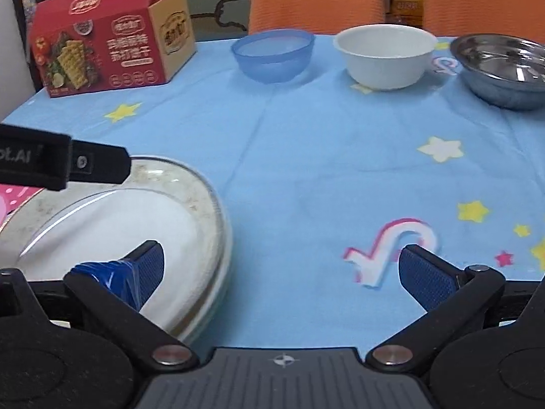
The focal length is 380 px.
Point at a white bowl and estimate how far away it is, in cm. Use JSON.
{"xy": [393, 61], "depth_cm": 34.6}
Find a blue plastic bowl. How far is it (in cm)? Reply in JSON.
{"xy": [273, 56], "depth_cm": 39.3}
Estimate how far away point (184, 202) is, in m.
0.241
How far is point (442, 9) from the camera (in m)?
0.846
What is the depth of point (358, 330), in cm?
17.9
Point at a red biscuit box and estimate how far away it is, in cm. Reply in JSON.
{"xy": [121, 29], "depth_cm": 43.9}
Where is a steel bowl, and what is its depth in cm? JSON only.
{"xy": [522, 70], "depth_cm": 35.6}
